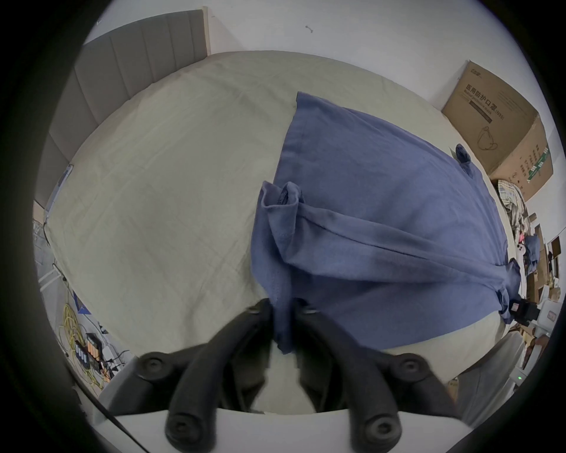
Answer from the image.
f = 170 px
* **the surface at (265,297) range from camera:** 11.7 centimetres
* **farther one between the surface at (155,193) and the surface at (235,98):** The surface at (235,98)
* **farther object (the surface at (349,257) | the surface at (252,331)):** The surface at (349,257)
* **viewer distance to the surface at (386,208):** 15.9 centimetres
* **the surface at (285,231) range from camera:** 12.9 centimetres
